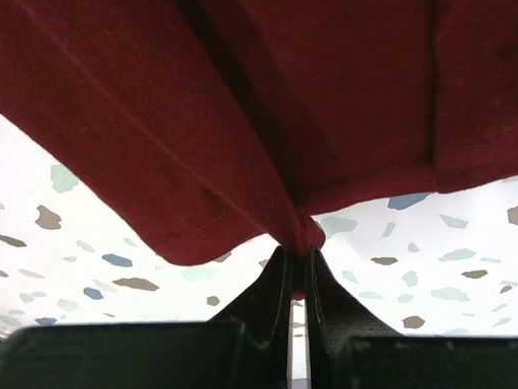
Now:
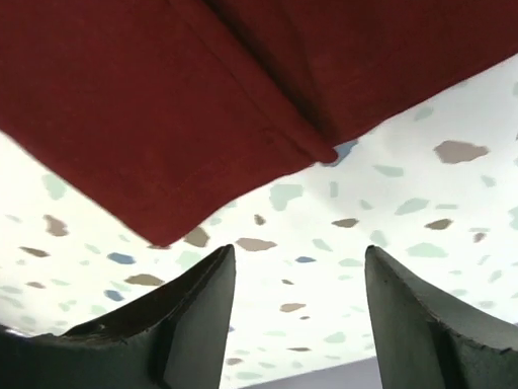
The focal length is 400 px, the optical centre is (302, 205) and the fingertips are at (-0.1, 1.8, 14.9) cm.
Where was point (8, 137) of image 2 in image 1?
[26, 132]
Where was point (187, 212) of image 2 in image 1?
[215, 243]
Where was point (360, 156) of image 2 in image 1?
[432, 204]
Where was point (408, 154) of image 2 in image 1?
[480, 210]
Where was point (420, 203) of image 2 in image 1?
[467, 253]
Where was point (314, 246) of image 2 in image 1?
[342, 277]
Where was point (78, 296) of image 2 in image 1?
[49, 289]
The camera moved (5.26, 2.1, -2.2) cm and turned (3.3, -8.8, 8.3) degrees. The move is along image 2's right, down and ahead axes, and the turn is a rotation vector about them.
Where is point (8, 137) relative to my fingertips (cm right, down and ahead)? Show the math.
In image 1: (26, 132)
Lens distortion: small
With the camera's turn undone = (26, 132) rotated by (-3.3, 8.8, -8.3) degrees = (105, 193)
Shift in x = 105 − 8 = 97 px
Pixels from centre = 105 − 302 = -197 px
Depth = (focal length × move right − pixels from centre × move ahead) / shift = (400 × 5.26 − (-197) × (-2.2)) / 97 = (2104 − 433.4) / 97 = 1670.6 / 97 = 17.2 cm
Right of the camera ≈ -12.9 cm
Down from the camera ≈ -3.0 cm
From the fingertips = (right, down, depth) − fingertips = (-12.9, -3.0, 17.2) − (-0.1, 1.8, 14.9) = (-12.8, -4.8, 2.3) cm
Would closing now pinch that exact spot? no
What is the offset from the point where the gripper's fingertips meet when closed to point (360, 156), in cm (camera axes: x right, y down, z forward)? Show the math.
In image 1: (432, 204)
Lens distortion: small
With the camera's turn undone = (432, 204) rotated by (-3.3, 8.8, -8.3) degrees = (504, 203)
Shift in x = 504 − 360 = 144 px
Pixels from centre = 504 − 302 = 202 px
Depth = (focal length × move right − pixels from centre × move ahead) / shift = (400 × 5.26 − 202 × (-2.2)) / 144 = (2104 − (-444.4)) / 144 = 2548.4 / 144 = 17.7 cm
Right of the camera = (x − centre x) × depth / focal length = (360 − 302) × 17.7 / 400 = 2.6 cm
Down from the camera = (y − centre y) × depth / focal length = (156 − 205) × 17.7 / 400 = -2.2 cm
From the fingertips = (right, down, depth) − fingertips = (2.6, -2.2, 17.7) − (-0.1, 1.8, 14.9) = (2.7, -4.0, 2.8) cm
Would closing now pinch that exact spot? no
